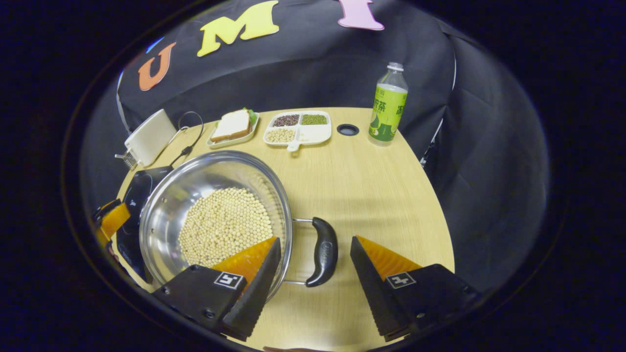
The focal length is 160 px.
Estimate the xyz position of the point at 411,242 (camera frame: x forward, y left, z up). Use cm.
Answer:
(18.8, -14.8, -10.8)

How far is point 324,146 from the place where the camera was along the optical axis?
0.338 meters

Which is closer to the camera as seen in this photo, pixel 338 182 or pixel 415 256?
pixel 415 256

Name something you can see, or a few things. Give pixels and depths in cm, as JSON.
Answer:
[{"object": "round wooden worktop", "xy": [371, 195], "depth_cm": 25.0}]

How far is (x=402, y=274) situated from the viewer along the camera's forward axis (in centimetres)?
6.6

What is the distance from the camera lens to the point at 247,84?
48.0 cm

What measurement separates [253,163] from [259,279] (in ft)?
0.550

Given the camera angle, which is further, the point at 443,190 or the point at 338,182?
the point at 443,190

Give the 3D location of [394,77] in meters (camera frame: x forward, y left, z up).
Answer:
(0.204, -0.150, 0.214)

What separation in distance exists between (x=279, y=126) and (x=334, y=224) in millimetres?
309

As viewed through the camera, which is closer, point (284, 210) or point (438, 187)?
point (284, 210)

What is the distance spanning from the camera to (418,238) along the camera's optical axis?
19.0 cm

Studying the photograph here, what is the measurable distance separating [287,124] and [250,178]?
0.755 ft

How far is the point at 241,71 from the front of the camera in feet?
1.389

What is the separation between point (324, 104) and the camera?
0.589 metres

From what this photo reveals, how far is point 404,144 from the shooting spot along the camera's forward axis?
0.332 m

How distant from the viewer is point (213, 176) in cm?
24.5

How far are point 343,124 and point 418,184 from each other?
0.258 metres
